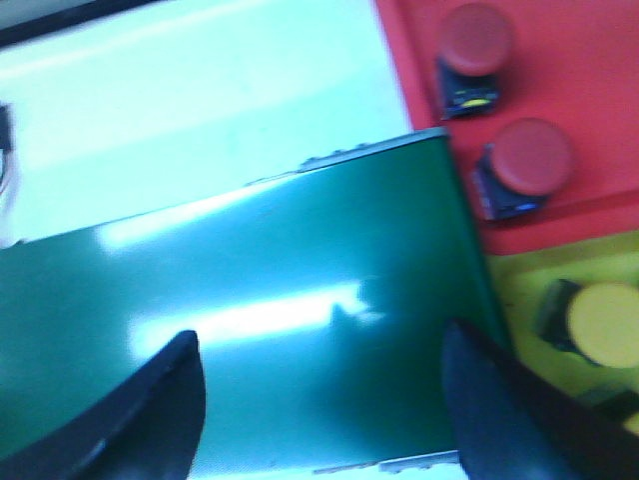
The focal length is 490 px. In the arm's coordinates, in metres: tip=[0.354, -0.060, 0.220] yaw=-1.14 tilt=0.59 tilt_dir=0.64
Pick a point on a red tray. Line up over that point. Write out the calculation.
Red tray: at (571, 74)
Where the gripper would land: (364, 348)
Error right in the image ≈ 0.133 m
Error up in the image ≈ 0.165 m
Image right, in the arm's axes = (cos(yaw), sin(yaw)) = (cos(-1.14), sin(-1.14)) = (0.418, -0.909)
Image up, in the arm's axes = (-sin(yaw), cos(yaw)) = (0.909, 0.418)
Move = error right * image right + error up * image up = 0.133 * (0.418, -0.909) + 0.165 * (0.909, 0.418) = (0.206, -0.052) m
Goal = tip + move = (0.354, -0.060) + (0.206, -0.052) = (0.560, -0.112) m
Length of the move = sqrt(0.206^2 + (-0.052)^2) = 0.212 m
Lined up before moving (within 0.02 m)? 0.212 >= 0.02, so no
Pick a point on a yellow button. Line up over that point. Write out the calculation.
Yellow button: at (604, 310)
Where the gripper would land: (364, 348)
Error right in the image ≈ 0.108 m
Error up in the image ≈ 0.015 m
Image right, in the arm's axes = (cos(yaw), sin(yaw)) = (cos(-1.14), sin(-1.14)) = (0.418, -0.909)
Image up, in the arm's axes = (-sin(yaw), cos(yaw)) = (0.909, 0.418)
Move = error right * image right + error up * image up = 0.108 * (0.418, -0.909) + 0.015 * (0.909, 0.418) = (0.059, -0.092) m
Goal = tip + move = (0.354, -0.060) + (0.059, -0.092) = (0.413, -0.152) m
Length of the move = sqrt(0.059^2 + (-0.092)^2) = 0.109 m
Lined up before moving (within 0.02 m)? 0.109 >= 0.02, so no
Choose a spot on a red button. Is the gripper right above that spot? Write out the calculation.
Red button: at (475, 35)
Where the gripper would land: (364, 348)
Error right in the image ≈ 0.063 m
Error up in the image ≈ 0.152 m
Image right, in the arm's axes = (cos(yaw), sin(yaw)) = (cos(-1.14), sin(-1.14)) = (0.418, -0.909)
Image up, in the arm's axes = (-sin(yaw), cos(yaw)) = (0.909, 0.418)
Move = error right * image right + error up * image up = 0.063 * (0.418, -0.909) + 0.152 * (0.909, 0.418) = (0.165, 0.006) m
Goal = tip + move = (0.354, -0.060) + (0.165, 0.006) = (0.519, -0.054) m
Length of the move = sqrt(0.165^2 + 0.006^2) = 0.165 m
Lined up (within 0.02 m)? 0.165 >= 0.02, so no
